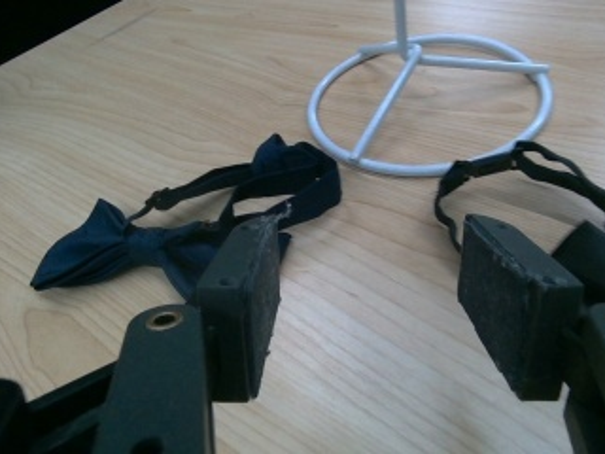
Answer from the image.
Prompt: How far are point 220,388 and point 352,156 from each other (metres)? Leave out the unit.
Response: 0.15

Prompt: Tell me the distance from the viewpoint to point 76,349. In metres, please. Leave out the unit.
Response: 0.18

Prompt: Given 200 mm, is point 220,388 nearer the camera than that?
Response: Yes.

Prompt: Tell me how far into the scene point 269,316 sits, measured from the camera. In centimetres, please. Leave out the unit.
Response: 9

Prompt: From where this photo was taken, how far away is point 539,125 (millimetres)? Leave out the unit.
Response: 194

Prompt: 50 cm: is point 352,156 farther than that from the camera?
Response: No.

